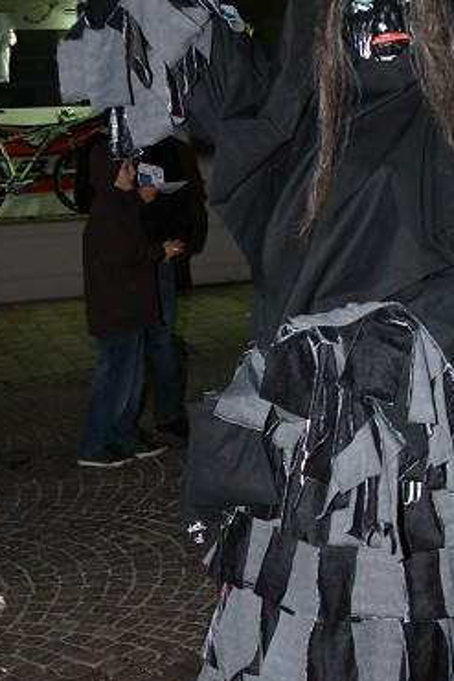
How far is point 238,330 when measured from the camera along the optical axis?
1087cm

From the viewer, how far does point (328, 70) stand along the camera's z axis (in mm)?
2429

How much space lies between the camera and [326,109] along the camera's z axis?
7.97 feet

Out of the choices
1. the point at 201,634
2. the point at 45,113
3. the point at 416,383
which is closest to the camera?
the point at 416,383

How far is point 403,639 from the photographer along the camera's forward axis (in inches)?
94.2

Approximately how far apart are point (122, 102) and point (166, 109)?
0.10m

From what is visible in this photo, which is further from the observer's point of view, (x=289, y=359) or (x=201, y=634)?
(x=201, y=634)

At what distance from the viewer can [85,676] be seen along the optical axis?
165 inches

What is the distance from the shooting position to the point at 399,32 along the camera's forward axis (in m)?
2.41

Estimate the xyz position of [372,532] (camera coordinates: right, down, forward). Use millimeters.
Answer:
(267, 351, 2356)

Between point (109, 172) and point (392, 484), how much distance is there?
4.55m

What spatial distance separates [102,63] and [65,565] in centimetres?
309

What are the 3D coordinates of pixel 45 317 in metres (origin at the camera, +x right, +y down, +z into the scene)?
(-1.73, -0.22, 12.14)

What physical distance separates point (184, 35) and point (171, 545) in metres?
3.28

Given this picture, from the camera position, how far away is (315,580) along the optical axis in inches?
95.1

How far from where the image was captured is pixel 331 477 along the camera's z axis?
7.73 feet

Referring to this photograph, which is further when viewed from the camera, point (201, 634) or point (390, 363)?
point (201, 634)

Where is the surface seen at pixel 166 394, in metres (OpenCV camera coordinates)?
(-0.34, 0.30, 7.17)

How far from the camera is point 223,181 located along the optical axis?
8.16 feet

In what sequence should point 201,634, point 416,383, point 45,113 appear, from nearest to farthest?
point 416,383 → point 201,634 → point 45,113

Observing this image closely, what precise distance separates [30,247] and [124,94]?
423 inches

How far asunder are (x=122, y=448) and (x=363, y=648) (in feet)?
14.7

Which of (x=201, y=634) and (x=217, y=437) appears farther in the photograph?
(x=201, y=634)
